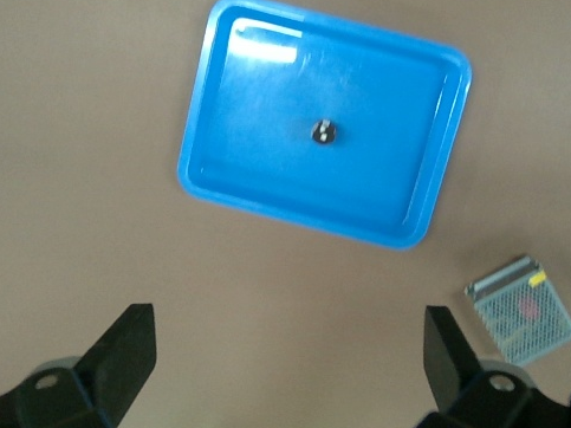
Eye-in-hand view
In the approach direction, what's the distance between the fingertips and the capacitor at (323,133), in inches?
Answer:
16.0 inches
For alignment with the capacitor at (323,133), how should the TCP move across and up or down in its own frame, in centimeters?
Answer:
1.6 centimeters to the right / 5.7 centimeters up
